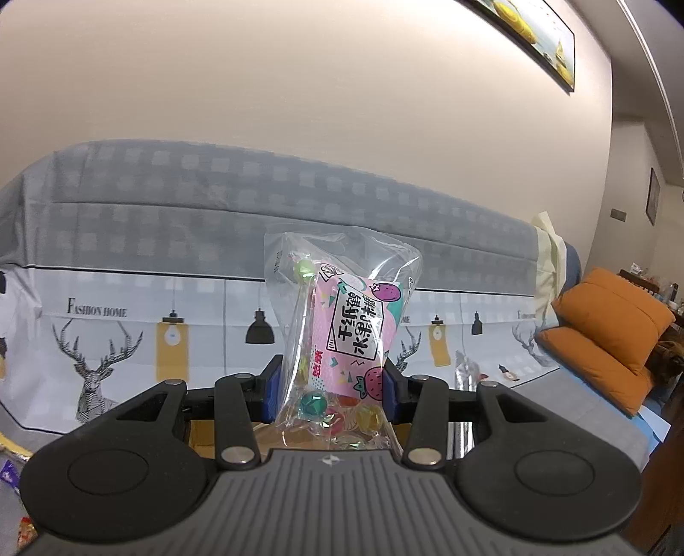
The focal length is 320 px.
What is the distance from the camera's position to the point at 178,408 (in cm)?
7.4

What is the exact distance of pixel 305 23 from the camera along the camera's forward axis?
619mm

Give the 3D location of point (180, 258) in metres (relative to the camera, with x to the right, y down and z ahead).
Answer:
(-0.283, -0.049, 0.537)

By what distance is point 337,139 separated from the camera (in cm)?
75.6

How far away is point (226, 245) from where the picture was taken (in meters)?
0.572

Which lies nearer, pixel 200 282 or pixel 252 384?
pixel 252 384

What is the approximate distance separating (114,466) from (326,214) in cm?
63.2

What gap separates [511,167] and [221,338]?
44.27 inches

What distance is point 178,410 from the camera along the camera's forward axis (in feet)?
0.243

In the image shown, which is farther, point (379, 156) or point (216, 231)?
point (379, 156)

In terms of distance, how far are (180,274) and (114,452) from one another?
21.40 inches

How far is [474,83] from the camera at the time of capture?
0.846m

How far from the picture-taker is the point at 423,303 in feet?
2.532

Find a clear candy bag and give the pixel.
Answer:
(342, 338)

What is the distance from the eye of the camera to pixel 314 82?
0.687 metres

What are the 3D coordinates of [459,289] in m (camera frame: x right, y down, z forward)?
(0.351, 0.011, 0.835)

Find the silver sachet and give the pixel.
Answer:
(464, 376)

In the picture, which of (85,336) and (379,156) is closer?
(85,336)

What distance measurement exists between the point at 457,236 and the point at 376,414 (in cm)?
77.5
